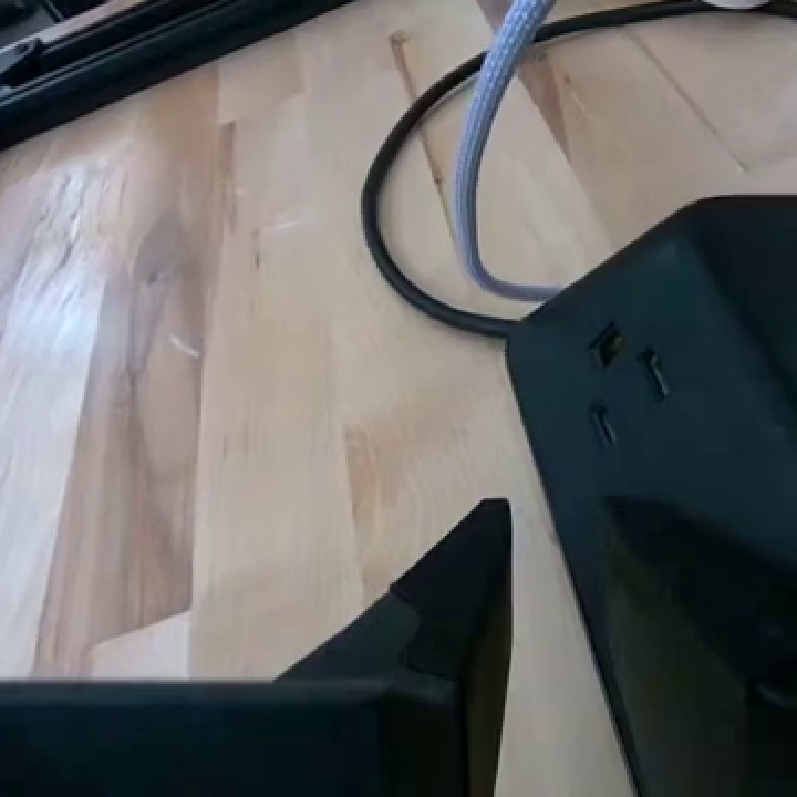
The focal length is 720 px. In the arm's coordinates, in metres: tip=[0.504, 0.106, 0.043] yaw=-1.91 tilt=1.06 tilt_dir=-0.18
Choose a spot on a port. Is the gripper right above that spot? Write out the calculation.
Port: at (649, 357)
Where the gripper would land: (611, 652)
Error right in the image ≈ 0.018 m
Error up in the image ≈ 0.022 m
Image right, in the arm's axes = (cos(yaw), sin(yaw)) = (cos(-1.91), sin(-1.91)) = (-0.333, -0.943)
Image up, in the arm's axes = (-sin(yaw), cos(yaw)) = (0.943, -0.333)
Move = error right × image right + error up × image up = 0.018 × (-0.333, -0.943) + 0.022 × (0.943, -0.333) = (0.015, -0.024) m
New position = tip + move = (0.504, 0.106) + (0.015, -0.024) = (0.519, 0.082) m
Distance to move = √(0.015² + (-0.024)²) = 0.028 m
Lined up (within 0.02 m)? 0.028 ≥ 0.02, so no
